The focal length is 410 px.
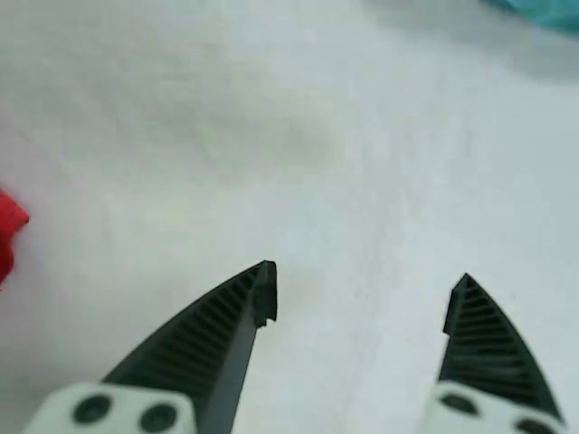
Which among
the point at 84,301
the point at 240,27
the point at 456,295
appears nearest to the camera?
the point at 456,295

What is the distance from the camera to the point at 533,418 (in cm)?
7.2

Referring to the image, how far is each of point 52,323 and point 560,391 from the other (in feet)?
0.835

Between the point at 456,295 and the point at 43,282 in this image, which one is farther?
the point at 43,282

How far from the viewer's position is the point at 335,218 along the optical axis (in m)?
0.184

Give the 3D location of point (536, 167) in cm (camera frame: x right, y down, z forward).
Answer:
(10.4, -2.2, 17.8)

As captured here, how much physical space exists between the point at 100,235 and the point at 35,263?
35 mm

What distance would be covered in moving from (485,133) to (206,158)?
0.393 feet

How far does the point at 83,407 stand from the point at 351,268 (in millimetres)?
134

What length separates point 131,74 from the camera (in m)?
0.168

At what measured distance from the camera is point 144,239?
0.611 ft

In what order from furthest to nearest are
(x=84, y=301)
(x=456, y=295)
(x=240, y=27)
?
1. (x=84, y=301)
2. (x=240, y=27)
3. (x=456, y=295)

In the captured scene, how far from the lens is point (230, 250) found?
18.8 cm

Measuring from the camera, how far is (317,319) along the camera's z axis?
0.197m

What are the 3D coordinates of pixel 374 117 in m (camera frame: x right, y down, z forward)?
(0.032, -0.042, 0.173)

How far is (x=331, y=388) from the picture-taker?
0.207m

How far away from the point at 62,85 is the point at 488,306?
0.581ft

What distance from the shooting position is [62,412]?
69mm

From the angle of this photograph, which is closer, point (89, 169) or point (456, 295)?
point (456, 295)

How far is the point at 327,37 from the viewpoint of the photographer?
6.48 inches

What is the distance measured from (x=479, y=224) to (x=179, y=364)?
0.485 feet

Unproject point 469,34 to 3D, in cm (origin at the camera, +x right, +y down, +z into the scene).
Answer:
(6.9, -7.4, 16.5)
